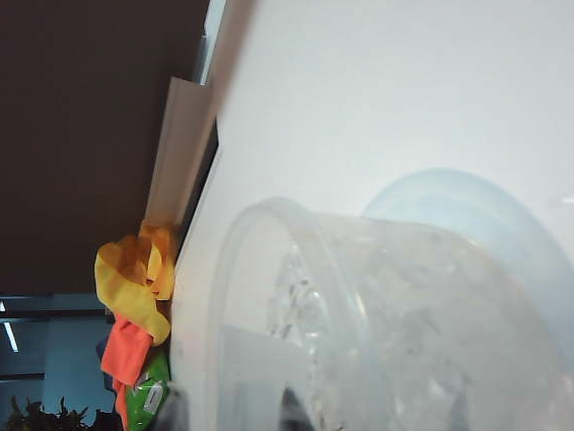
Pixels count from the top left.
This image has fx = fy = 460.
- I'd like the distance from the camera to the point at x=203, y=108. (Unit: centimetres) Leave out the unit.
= 60.7
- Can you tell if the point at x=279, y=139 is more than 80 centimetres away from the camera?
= nope
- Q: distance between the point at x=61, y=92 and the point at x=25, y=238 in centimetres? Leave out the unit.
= 39.5
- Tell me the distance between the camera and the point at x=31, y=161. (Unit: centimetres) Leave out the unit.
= 69.5
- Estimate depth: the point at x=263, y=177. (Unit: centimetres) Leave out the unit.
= 39.6
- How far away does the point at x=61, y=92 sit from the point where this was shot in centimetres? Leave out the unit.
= 59.7
